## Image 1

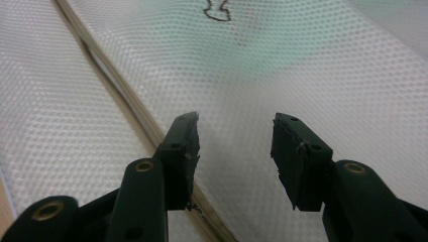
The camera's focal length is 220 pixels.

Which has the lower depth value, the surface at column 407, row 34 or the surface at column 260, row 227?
the surface at column 260, row 227
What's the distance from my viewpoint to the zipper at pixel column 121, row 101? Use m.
0.152 meters
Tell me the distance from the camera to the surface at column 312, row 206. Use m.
0.076 meters
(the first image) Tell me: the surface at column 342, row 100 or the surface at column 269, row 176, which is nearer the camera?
the surface at column 269, row 176
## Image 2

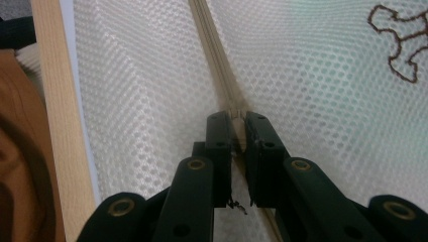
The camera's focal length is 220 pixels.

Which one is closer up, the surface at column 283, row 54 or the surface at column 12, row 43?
the surface at column 283, row 54
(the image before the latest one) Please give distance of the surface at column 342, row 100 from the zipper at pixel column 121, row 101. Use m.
0.155 meters
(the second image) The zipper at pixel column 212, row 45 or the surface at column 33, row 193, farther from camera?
the surface at column 33, row 193
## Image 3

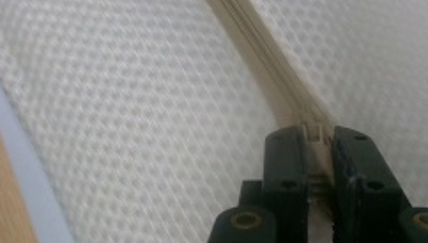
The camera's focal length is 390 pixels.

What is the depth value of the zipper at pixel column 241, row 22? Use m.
0.121 meters
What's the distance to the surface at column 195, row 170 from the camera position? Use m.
0.103 meters
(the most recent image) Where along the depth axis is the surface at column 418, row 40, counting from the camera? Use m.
0.133 meters
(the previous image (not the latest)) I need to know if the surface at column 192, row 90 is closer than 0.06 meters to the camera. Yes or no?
no
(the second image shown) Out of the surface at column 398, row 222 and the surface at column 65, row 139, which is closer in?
the surface at column 398, row 222
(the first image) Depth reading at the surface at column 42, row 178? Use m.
0.128 meters
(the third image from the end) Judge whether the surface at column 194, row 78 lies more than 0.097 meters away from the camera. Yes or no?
yes
